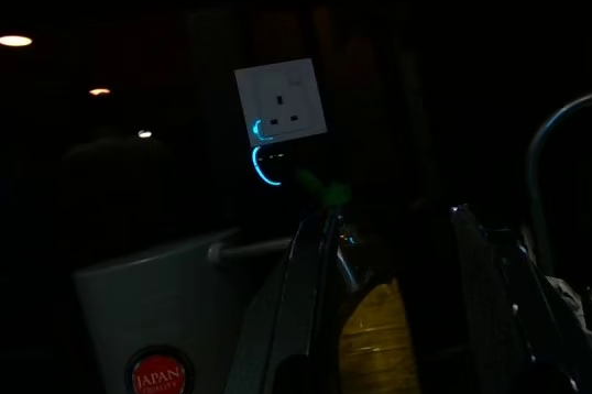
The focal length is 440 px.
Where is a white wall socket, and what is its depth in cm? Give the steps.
Pixel: (280, 97)
Edges: (243, 109), (318, 93)
Size in pixels = sqrt((318 - 243)^2 + (109 - 93)^2) = 77 px
True size: about 8.3 cm
Depth = focal length * true size / size in pixels = 440 * 8.3 / 77 = 47.4 cm
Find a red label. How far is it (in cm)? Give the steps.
Pixel: (157, 374)
Edges: (132, 381), (185, 381)
Size in pixels = 185 - 132 = 53 px
True size: about 3.7 cm
Depth = focal length * true size / size in pixels = 440 * 3.7 / 53 = 30.7 cm
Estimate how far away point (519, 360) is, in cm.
6.6
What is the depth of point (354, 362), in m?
0.415
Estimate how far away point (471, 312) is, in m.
0.089
